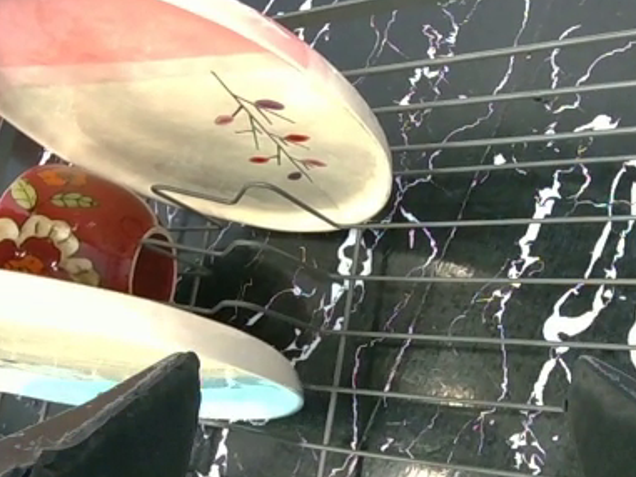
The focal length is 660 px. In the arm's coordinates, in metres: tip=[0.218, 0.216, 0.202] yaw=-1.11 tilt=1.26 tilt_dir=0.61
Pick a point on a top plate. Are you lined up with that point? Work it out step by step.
Top plate: pixel (146, 77)
Where the gripper would land if lowered straight down: (554, 449)
Gap right in the picture ≈ -0.129 m
Gap up in the picture ≈ 0.151 m
Picture right, in the arm's axes = (cos(yaw), sin(yaw)) = (cos(-1.11), sin(-1.11)) = (0.445, -0.896)
Picture up, in the arm's axes = (-sin(yaw), cos(yaw)) = (0.896, 0.445)
Move = gap right × picture right + gap up × picture up = -0.129 × (0.445, -0.896) + 0.151 × (0.896, 0.445) = (0.078, 0.183) m
New position = tip + move = (0.218, 0.216) + (0.078, 0.183) = (0.296, 0.399) m
Distance to move = √(0.078² + 0.183²) = 0.199 m
Lined up (within 0.02 m)? 0.199 ≥ 0.02, so no
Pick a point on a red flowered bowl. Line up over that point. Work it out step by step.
Red flowered bowl: pixel (64, 220)
Where the gripper would land if lowered straight down: (554, 449)
Gap right in the picture ≈ -0.202 m
Gap up in the picture ≈ 0.109 m
Picture right, in the arm's axes = (cos(yaw), sin(yaw)) = (cos(-1.11), sin(-1.11)) = (0.445, -0.896)
Picture up, in the arm's axes = (-sin(yaw), cos(yaw)) = (0.896, 0.445)
Move = gap right × picture right + gap up × picture up = -0.202 × (0.445, -0.896) + 0.109 × (0.896, 0.445) = (0.008, 0.229) m
New position = tip + move = (0.218, 0.216) + (0.008, 0.229) = (0.226, 0.445) m
Distance to move = √(0.008² + 0.229²) = 0.229 m
Lined up before moving (within 0.02 m)? 0.229 ≥ 0.02, so no
